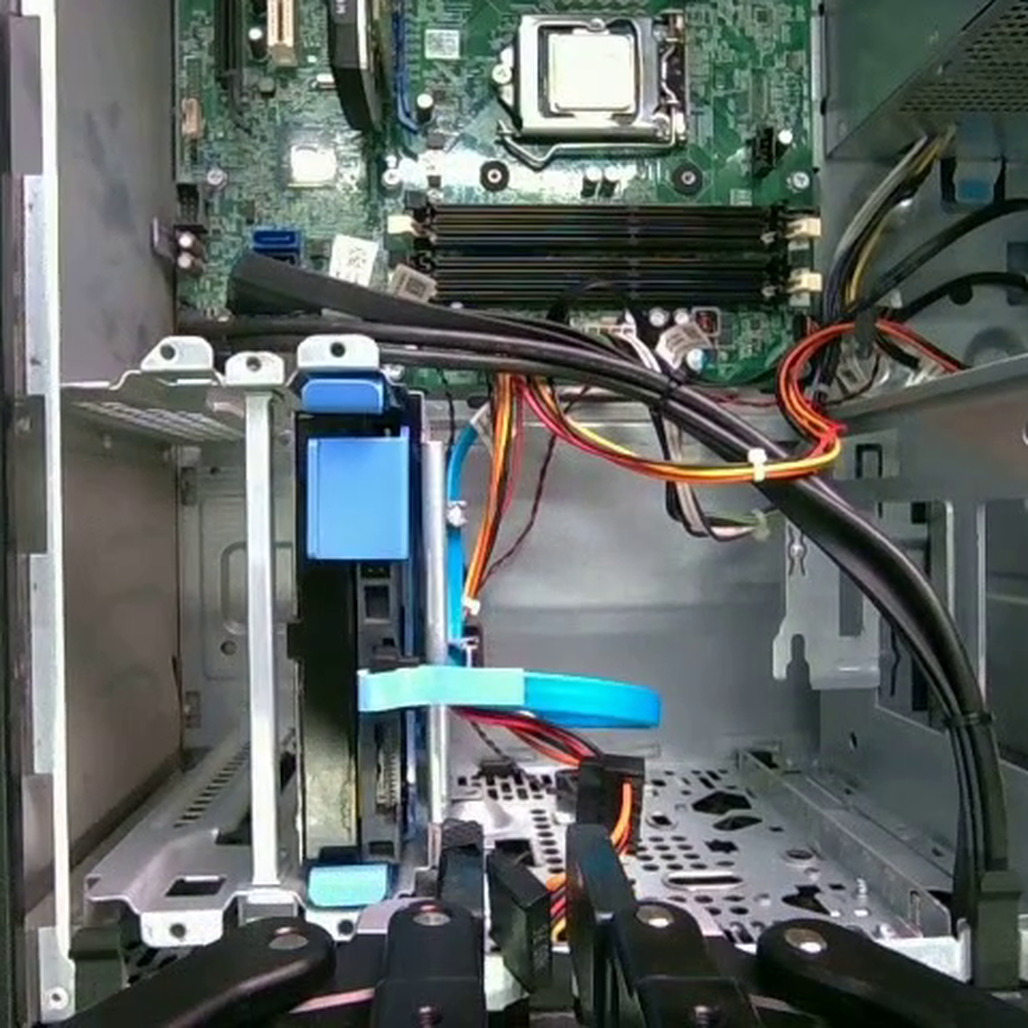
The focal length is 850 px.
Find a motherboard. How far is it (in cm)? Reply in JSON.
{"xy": [590, 161], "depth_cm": 32.7}
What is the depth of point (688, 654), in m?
0.346
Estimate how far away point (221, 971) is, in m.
0.096
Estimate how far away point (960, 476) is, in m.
0.240
